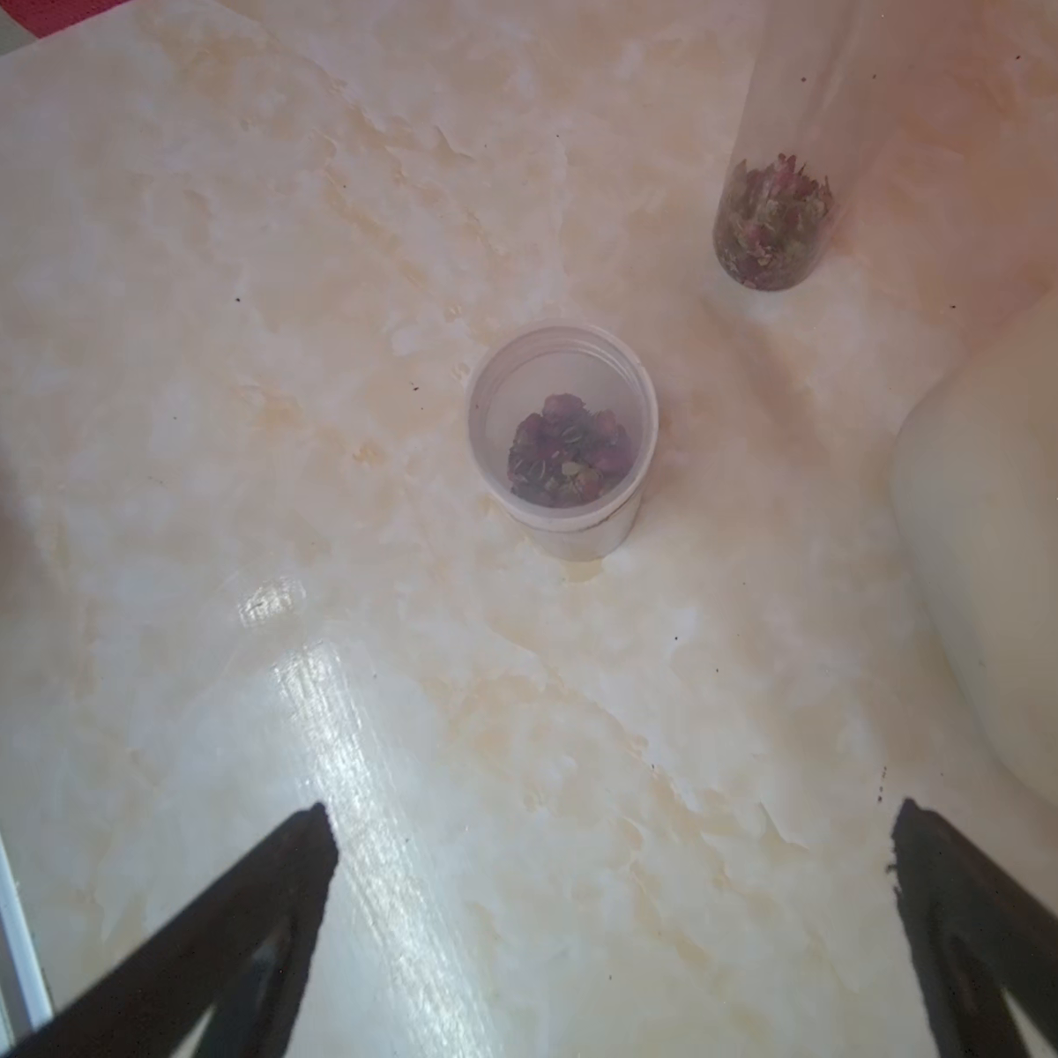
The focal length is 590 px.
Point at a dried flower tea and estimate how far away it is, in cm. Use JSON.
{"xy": [778, 207], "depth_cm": 25.1}
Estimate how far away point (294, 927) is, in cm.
8.6
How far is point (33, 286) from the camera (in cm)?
29.5
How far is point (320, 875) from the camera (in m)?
0.094
